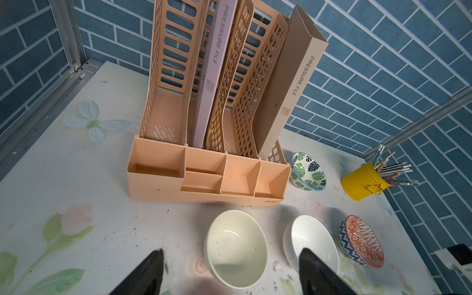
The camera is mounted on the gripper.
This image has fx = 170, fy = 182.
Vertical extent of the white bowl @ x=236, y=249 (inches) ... 2.1
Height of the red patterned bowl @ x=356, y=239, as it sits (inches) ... 2.3
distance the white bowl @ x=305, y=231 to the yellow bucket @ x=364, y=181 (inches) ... 13.0
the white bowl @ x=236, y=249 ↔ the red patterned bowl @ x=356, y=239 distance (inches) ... 14.4
